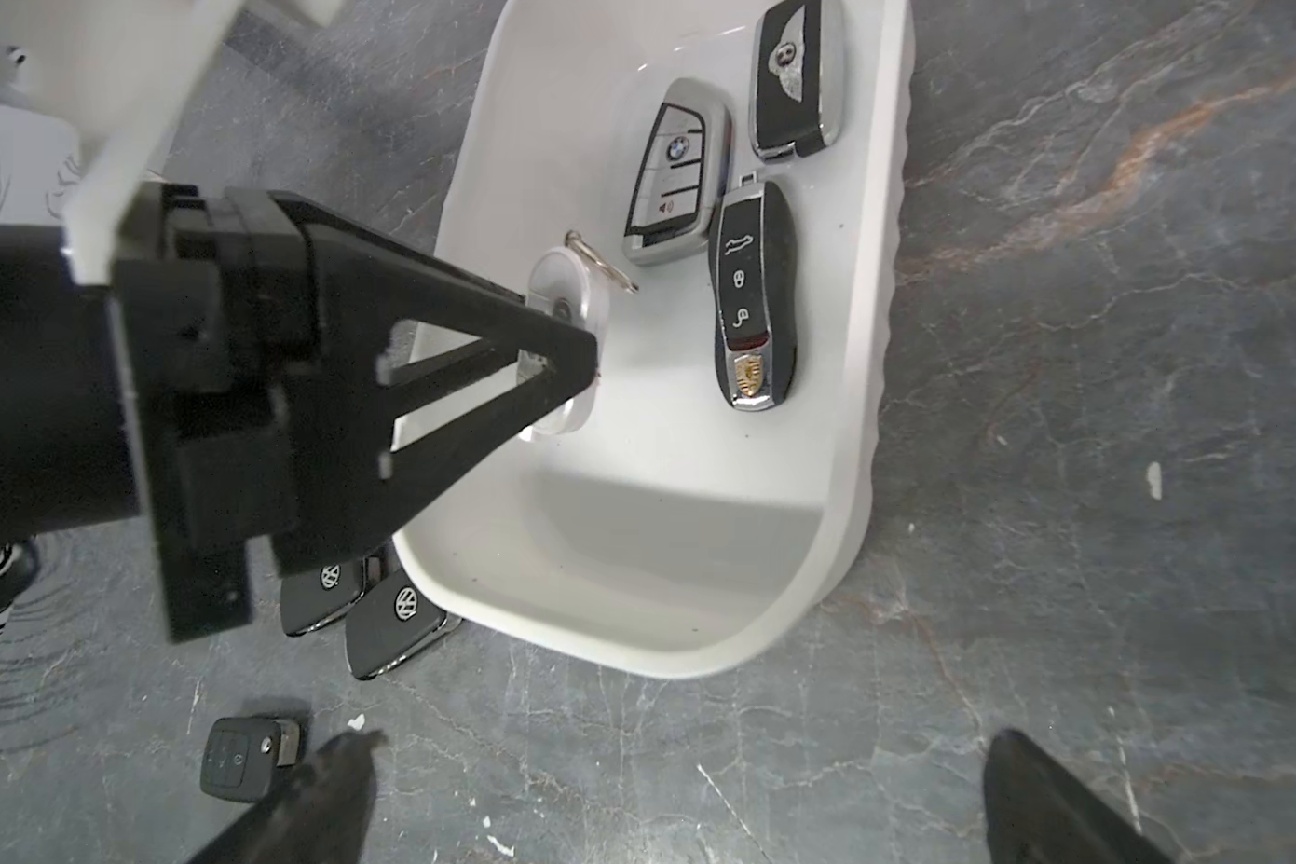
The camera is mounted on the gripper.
**Question:** Before I do anything, I need to know how wide the long black chrome-tipped car key at <751, 237> is. Use a full sentence.
**Answer:** The real width of the long black chrome-tipped car key at <751, 237> is roughly 2.8 centimeters.

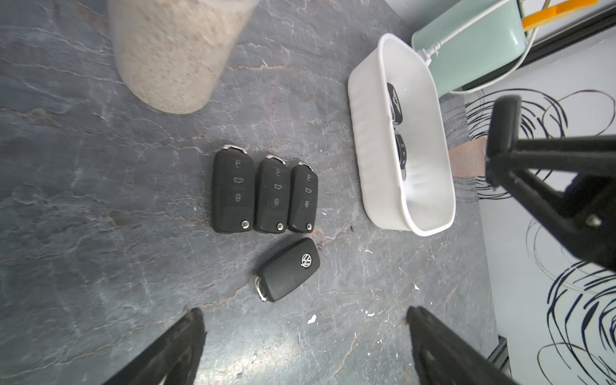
**Question:** Before I do anything, I need to know how wide the black car key at <234, 166> is. Use a full sentence.
**Answer:** The real width of the black car key at <234, 166> is roughly 3.2 centimeters.

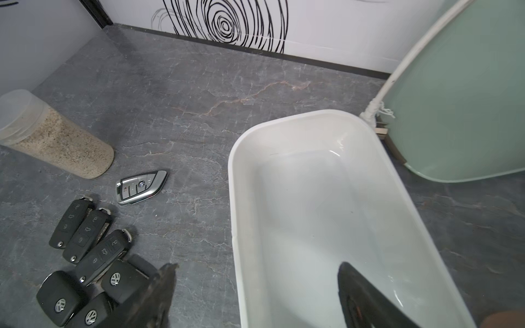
**Question:** Before I do anything, I need to know how wide the black key at <93, 265> is. Use a full sentence.
**Answer:** The real width of the black key at <93, 265> is roughly 3.1 centimeters.

